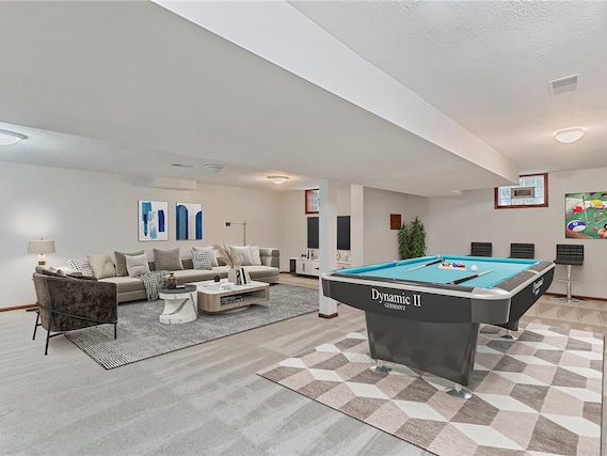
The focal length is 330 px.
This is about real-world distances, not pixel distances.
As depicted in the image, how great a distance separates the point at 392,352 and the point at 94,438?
2.38 metres

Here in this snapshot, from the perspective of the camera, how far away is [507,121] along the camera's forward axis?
3414 mm

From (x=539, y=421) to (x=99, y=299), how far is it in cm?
456

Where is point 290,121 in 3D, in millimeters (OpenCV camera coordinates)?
(-91, -778, 2444)

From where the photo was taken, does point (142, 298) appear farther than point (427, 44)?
Yes

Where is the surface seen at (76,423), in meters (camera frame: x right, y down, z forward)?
(-1.62, 1.39, 2.44)

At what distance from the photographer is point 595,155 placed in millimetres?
4989

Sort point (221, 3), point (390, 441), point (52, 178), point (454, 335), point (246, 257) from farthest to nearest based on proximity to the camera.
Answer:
point (246, 257), point (52, 178), point (454, 335), point (390, 441), point (221, 3)

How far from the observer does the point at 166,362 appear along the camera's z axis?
3.50m

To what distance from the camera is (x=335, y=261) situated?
17.6 ft

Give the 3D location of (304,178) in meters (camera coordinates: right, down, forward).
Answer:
(0.03, -1.10, 7.49)

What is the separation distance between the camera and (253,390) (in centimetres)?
287

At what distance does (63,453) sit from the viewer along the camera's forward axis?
6.96ft

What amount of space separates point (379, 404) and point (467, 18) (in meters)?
2.66

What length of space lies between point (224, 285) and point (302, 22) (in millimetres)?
4648

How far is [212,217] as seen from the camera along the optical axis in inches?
342

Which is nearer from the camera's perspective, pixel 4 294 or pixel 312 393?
pixel 312 393

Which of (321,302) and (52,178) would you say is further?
(52,178)

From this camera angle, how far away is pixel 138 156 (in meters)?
5.20

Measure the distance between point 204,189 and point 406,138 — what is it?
259 inches

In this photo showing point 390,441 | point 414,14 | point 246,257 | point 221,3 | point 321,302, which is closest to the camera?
point 221,3

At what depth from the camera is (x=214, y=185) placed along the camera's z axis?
871 cm

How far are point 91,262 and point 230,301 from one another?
2.77m
